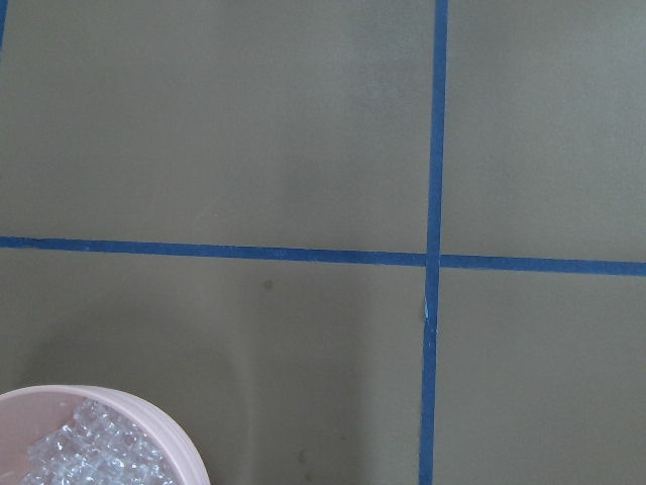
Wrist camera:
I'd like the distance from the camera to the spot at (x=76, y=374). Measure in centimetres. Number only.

39.3

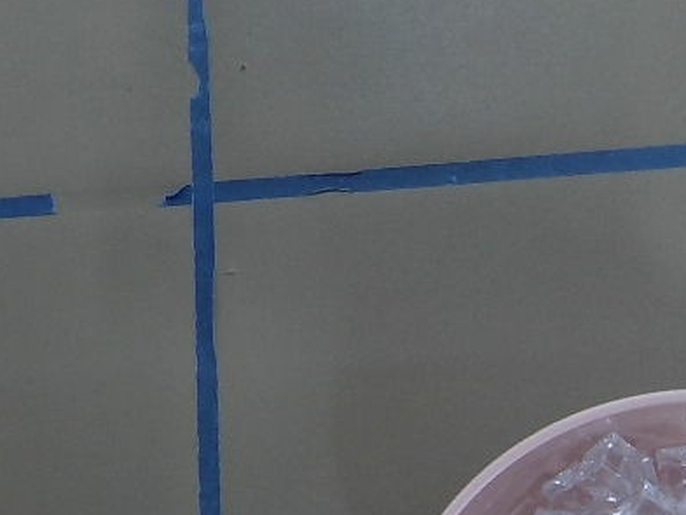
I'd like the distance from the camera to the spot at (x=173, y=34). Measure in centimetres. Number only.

38.2

